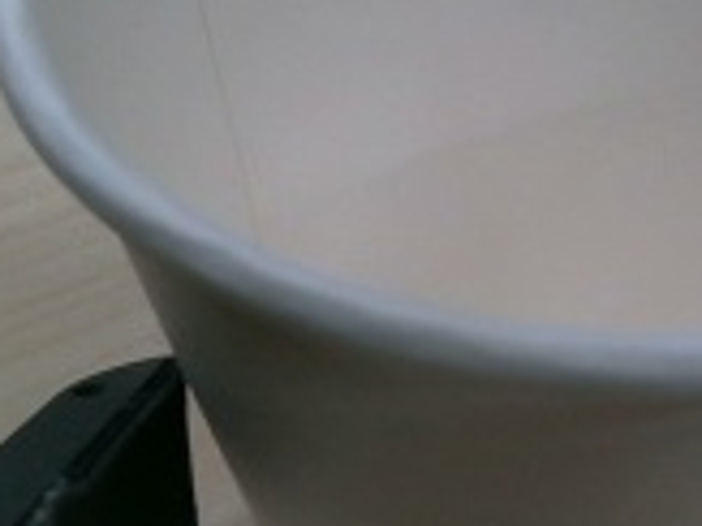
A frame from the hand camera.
Estimate the true distance between the cup seen at (531, 200) and the surface at (114, 282).
1) 9.4 centimetres 2) 4.7 centimetres
1)

Find the depth of the cup seen at (531, 200).
1) 19.6 centimetres 2) 11.3 centimetres 3) 33.9 centimetres
2)

quick q: the surface at (518, 135) under 20 centimetres from the cam?
1) Yes 2) No
1)

Is the surface at (114, 282) nearer the camera than the surface at (394, 454), or is it the reverse?
1) the surface at (394, 454) 2) the surface at (114, 282)
1)

Checking: how far is the surface at (566, 109) from my camera right now?
1) 10.6 centimetres 2) 5.2 centimetres 3) 21.4 centimetres
1)

Which object, the surface at (191, 66) or the surface at (135, 308), has more distance to the camera?
1) the surface at (191, 66) 2) the surface at (135, 308)
2)

Estimate the camera's range to the surface at (307, 411).
1) 6.0 centimetres 2) 8.6 centimetres
1)

How far apart, point to point, are the surface at (135, 308) and the surface at (191, 66)?
1) 4.3 centimetres 2) 6.3 centimetres 3) 9.1 centimetres
3)

